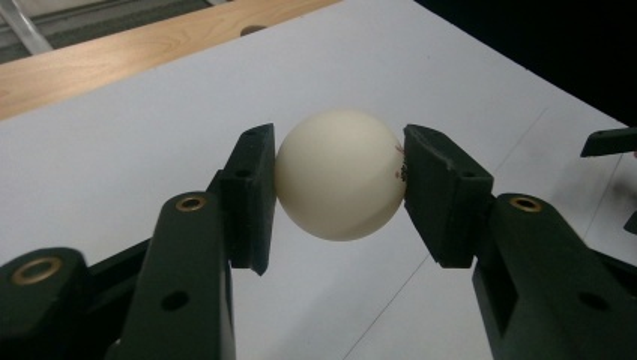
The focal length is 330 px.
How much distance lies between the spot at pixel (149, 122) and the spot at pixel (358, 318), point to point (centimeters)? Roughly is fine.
Close to 23 centimeters.
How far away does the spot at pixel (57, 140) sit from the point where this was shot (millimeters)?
Roughly 250 millimeters from the viewpoint.
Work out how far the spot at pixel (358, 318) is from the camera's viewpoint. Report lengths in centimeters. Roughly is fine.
Roughly 21 centimeters from the viewpoint.
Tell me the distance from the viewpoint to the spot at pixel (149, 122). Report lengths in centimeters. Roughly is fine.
Looks like 28 centimeters.
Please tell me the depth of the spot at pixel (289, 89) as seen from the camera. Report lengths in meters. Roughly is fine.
The depth is 0.33 meters.
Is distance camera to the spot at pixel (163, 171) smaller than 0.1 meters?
nope
